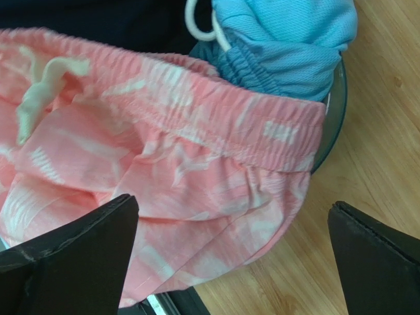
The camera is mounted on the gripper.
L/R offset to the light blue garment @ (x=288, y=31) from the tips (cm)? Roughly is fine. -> 3 cm to the right, roughly.
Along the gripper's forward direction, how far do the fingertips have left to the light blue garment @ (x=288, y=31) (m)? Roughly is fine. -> 0.11 m more.
